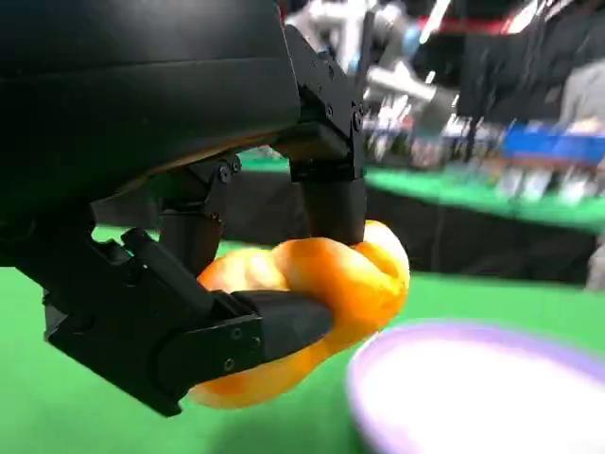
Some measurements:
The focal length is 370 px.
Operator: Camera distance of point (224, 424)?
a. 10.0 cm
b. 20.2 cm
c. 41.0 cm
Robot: b.
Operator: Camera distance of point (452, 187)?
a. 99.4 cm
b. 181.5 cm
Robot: a.
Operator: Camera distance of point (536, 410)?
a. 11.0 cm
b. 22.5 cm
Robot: b.
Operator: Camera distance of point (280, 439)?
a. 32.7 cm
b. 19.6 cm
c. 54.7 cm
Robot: b.
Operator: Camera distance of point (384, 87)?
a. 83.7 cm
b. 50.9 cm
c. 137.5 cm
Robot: c.
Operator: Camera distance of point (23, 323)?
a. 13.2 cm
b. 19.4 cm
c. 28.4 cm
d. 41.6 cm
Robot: c.
